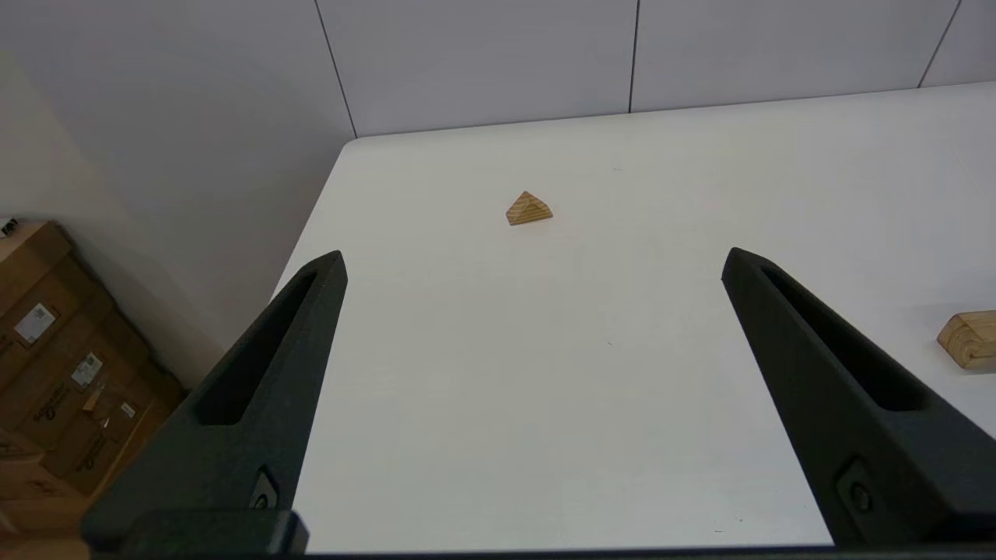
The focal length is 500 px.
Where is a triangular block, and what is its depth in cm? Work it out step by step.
Location: (531, 211)
Opposite edges: (507, 210), (545, 203)
Size in the image = sqrt((545 - 507)^2 + (210 - 203)^2) = 39 px
Real size: about 4.2 cm
Depth = focal length * real size / size in the image = 500 * 4.2 / 39 = 53.8 cm
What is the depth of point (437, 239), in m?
0.53
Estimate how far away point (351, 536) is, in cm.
31.0
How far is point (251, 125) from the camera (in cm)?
70.9
